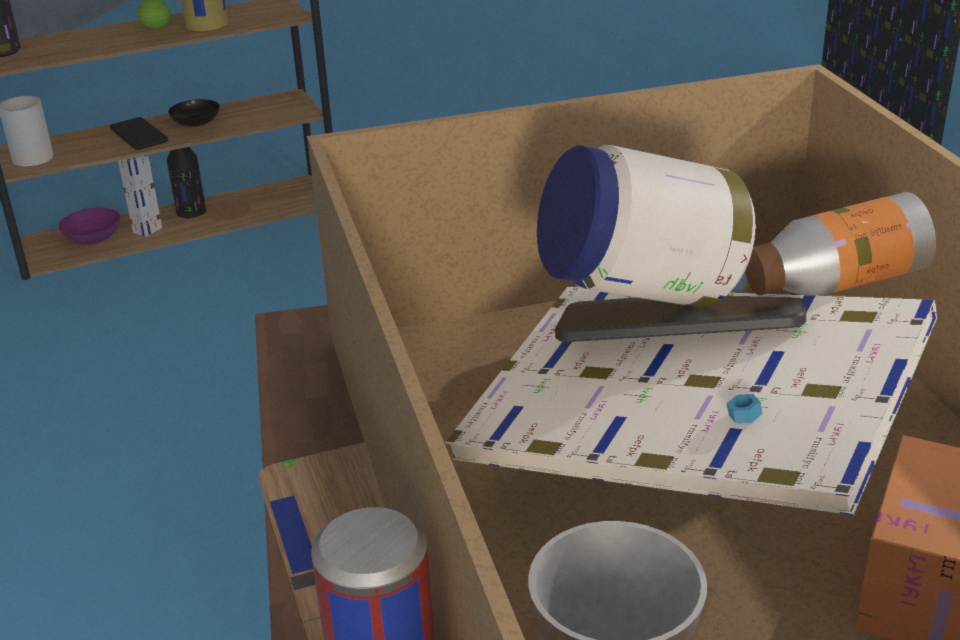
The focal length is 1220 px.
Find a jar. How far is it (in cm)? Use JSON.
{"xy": [645, 225], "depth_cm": 68.8}
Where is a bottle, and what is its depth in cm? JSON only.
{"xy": [845, 248], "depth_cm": 73.1}
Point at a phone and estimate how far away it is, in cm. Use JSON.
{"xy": [677, 317], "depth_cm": 74.0}
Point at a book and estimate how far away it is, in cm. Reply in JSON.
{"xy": [686, 391], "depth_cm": 70.7}
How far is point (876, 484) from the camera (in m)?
0.779
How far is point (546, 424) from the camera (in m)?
0.722
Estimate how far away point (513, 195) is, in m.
0.926
